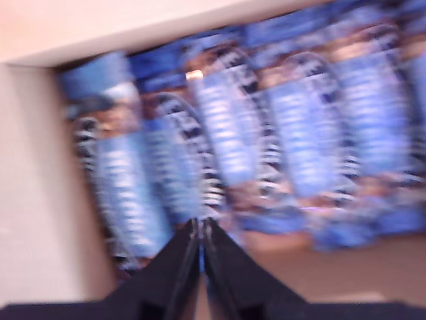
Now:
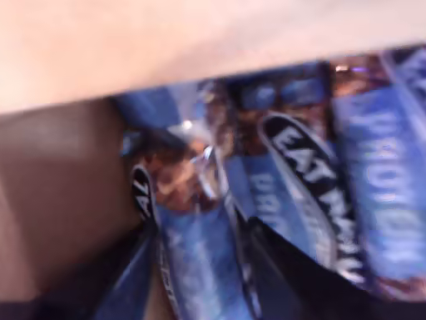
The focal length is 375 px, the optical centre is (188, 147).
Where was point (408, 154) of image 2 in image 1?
[231, 107]
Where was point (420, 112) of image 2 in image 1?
[233, 84]
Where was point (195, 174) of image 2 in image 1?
[121, 115]
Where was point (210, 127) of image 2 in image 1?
[128, 90]
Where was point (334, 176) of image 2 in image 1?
[198, 126]
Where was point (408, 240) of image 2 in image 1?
[239, 158]
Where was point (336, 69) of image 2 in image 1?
[193, 65]
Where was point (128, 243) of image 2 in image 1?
on the gripper
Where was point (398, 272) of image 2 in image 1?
[238, 180]
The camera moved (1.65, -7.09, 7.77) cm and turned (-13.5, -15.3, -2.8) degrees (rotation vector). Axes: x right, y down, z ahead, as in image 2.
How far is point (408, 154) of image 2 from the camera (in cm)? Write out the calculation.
Match in image 1: (231, 107)
Lens distortion: small
Corrected for the turn = (231, 107) rotated by (13.5, 15.3, 2.8) degrees = (349, 12)
Parallax in y = 12 - 154 = -142 px
Pixels from centre = 12 - 147 = -135 px
Depth = (focal length * move down - pixels from centre * move ahead) / parallax = (375 * (-7.09) - (-135) * 7.77) / (-142) = (-2658.75 - (-1048.95)) / (-142) = -1609.8 / (-142) = 11.3 cm
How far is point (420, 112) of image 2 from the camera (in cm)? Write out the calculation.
Match in image 1: (233, 84)
Lens distortion: small
Corrected for the turn = (233, 84) rotated by (13.5, 15.3, 2.8) degrees = (355, -16)
Parallax in y = -16 - 112 = -128 px
Pixels from centre = -16 - 147 = -163 px
Depth = (focal length * move down - pixels from centre * move ahead) / parallax = (375 * (-7.09) - (-163) * 7.77) / (-128) = (-2658.75 - (-1266.51)) / (-128) = -1392.24 / (-128) = 10.9 cm
